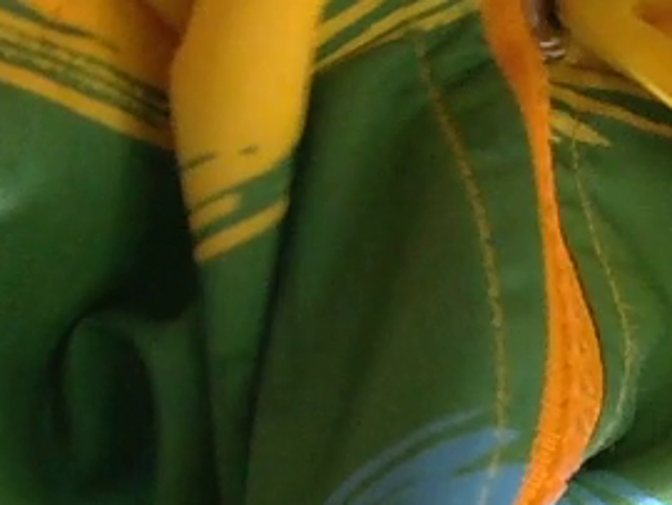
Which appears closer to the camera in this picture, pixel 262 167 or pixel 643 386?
pixel 262 167

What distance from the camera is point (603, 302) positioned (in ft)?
0.318

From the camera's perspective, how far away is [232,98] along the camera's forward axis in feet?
0.254

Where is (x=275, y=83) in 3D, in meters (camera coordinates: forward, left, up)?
(0.078, 0.005, 0.013)

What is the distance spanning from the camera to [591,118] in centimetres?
9.9

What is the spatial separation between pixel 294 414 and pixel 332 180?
0.020 meters

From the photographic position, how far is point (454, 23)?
9.1 cm

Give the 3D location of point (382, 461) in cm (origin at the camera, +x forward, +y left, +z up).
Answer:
(6.8, -0.3, -1.5)

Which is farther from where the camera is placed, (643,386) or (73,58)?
(643,386)

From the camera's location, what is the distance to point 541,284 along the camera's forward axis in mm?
75

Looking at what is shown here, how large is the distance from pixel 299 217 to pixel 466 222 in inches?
0.56

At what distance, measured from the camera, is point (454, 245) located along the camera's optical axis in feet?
0.247

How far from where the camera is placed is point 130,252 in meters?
0.085

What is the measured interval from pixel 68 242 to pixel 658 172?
0.192 ft

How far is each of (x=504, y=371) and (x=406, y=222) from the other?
16mm

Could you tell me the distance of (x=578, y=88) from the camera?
98 mm

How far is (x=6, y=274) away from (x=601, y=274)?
5.7 centimetres

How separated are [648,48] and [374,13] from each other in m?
0.025

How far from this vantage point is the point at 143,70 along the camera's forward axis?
8.2cm

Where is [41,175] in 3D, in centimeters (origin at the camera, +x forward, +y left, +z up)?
(7.7, 2.4, 0.6)

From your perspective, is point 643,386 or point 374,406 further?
point 643,386
